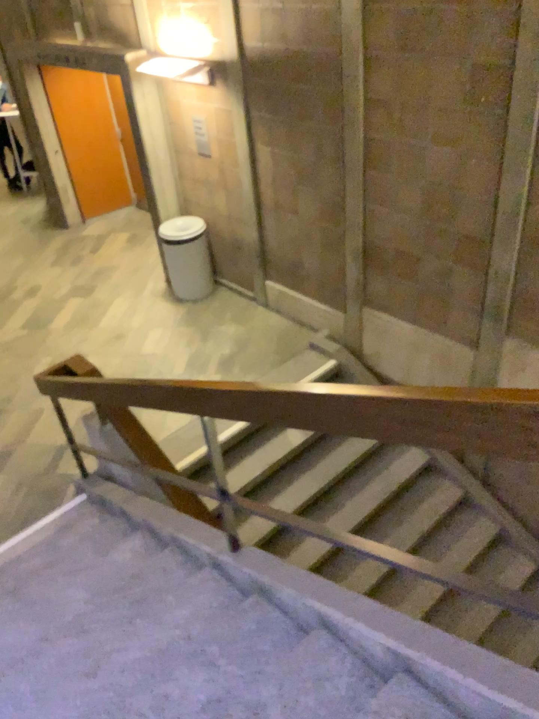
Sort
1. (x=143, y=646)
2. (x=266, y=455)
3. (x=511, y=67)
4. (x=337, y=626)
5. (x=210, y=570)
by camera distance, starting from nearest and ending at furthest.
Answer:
(x=337, y=626)
(x=143, y=646)
(x=210, y=570)
(x=511, y=67)
(x=266, y=455)

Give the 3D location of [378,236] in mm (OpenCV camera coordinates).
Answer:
(824, -862, 4477)

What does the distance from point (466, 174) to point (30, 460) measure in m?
3.61

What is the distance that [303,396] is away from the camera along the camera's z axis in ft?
4.92

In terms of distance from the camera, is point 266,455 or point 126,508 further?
point 266,455

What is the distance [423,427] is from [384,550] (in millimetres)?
622

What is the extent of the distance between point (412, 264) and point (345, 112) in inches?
45.4

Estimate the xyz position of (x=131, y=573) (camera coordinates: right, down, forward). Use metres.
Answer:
(-0.63, 1.01, 2.76)

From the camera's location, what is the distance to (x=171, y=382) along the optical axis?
7.01ft

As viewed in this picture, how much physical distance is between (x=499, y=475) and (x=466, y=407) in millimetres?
3124

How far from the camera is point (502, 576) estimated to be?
4.12m

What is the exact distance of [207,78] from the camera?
500 cm

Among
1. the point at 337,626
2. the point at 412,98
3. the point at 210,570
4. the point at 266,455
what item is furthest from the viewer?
the point at 266,455

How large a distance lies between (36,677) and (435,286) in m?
3.33

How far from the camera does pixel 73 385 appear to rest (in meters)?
2.75

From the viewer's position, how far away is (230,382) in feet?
6.09

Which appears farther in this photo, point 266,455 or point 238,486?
point 266,455

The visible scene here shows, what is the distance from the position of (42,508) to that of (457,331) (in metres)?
3.11

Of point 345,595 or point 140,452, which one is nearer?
point 345,595

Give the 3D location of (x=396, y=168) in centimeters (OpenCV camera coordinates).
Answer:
(86, -124, 407)

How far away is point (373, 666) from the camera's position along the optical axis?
175 centimetres

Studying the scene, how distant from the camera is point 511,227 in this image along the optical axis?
359 centimetres

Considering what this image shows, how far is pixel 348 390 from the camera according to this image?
1315mm
